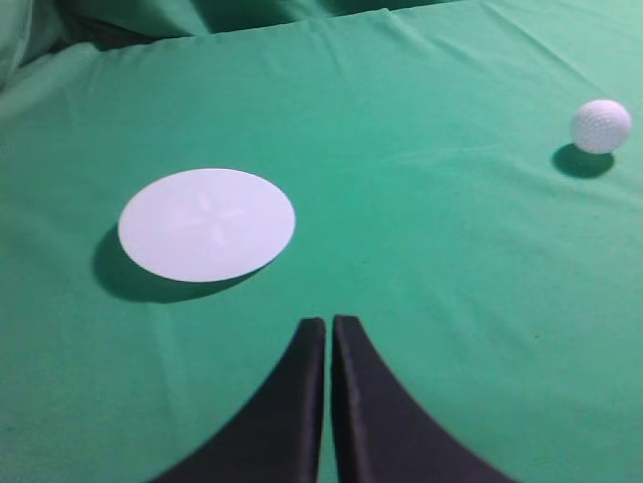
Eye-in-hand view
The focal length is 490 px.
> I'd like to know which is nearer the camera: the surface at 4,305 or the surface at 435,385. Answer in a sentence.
That's the surface at 435,385.
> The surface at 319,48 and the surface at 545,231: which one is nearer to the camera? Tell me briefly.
The surface at 545,231.
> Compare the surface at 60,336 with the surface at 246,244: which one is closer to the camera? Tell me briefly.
Closer: the surface at 60,336
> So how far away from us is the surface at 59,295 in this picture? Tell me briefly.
Maybe 30.5 cm.
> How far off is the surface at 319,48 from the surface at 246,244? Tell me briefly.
About 34.5 cm apart.
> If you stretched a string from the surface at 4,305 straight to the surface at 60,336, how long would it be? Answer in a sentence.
I'd say 5.2 cm.
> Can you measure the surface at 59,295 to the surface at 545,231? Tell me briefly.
30.6 cm or so.
